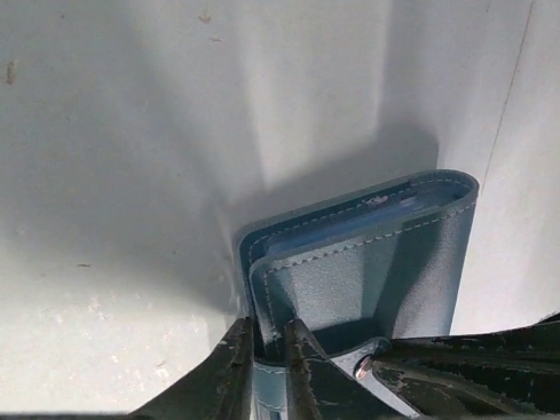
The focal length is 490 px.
Operator: How far away along the pointing direction is the blue card holder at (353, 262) from the gripper fingertips, in m?
Robot: 0.011 metres
Operator: sideways offset the blue card holder vs gripper
A) right: 0.024 metres
B) left: 0.024 metres
Robot: A
